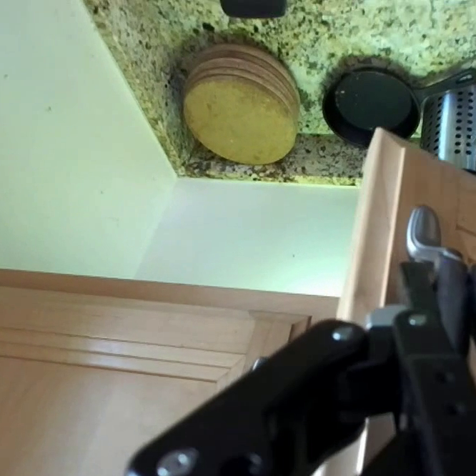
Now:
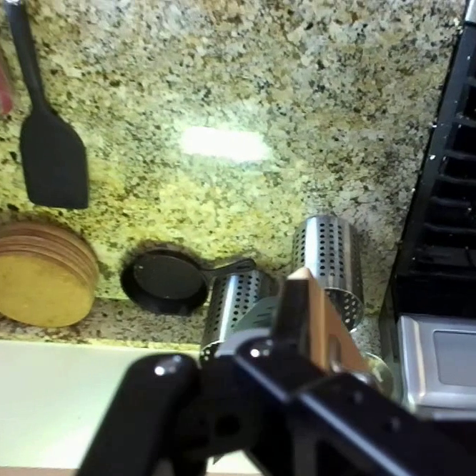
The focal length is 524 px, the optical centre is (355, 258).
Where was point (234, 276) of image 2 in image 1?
[451, 93]
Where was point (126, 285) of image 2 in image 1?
[328, 115]
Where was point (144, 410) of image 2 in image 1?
on the gripper
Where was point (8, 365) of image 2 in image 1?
[224, 203]
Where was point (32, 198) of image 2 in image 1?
[226, 10]
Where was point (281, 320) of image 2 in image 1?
on the gripper
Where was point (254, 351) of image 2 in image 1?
on the gripper
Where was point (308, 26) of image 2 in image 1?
out of view
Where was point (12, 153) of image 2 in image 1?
out of view
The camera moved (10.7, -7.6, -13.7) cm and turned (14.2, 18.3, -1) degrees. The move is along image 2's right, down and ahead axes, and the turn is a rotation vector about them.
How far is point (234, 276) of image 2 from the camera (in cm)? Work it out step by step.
In image 1: (451, 93)
Lens distortion: small
Without the rotation = (451, 93) rotated by (-14.2, -18.3, 1) degrees = (282, 230)
Parallax in x = 282 − 234 = 48 px
Pixels from centre = 282 − 355 = -73 px
Depth = (focal length × move right − pixels from centre × move ahead) / parallax = (524 × 10.7 − (-73) × (-13.7)) / 48 = (5606.8 − 1000.1) / 48 = 4606.7 / 48 = 96.0 cm
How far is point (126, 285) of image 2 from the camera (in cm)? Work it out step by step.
In image 1: (328, 115)
Lens distortion: small
Without the rotation = (328, 115) rotated by (-14.2, -18.3, 1) degrees = (156, 242)
Parallax in y = 242 − 285 = -43 px
Pixels from centre = 242 − 258 = -16 px
Depth = (focal length × move down − pixels from centre × move ahead) / parallax = (524 × (-7.6) − (-16) × (-13.7)) / (-43) = (-3982.4 − 219.2) / (-43) = -4201.6 / (-43) = 97.7 cm
